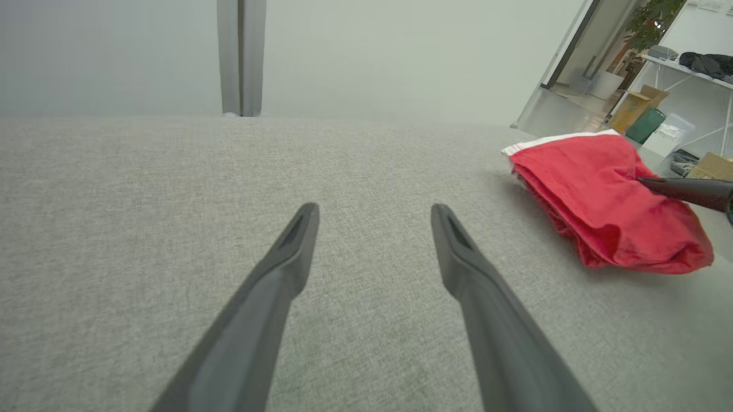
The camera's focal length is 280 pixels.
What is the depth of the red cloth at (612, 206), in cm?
23.6
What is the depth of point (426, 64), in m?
0.720
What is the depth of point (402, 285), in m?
0.164
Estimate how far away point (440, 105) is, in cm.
83.1
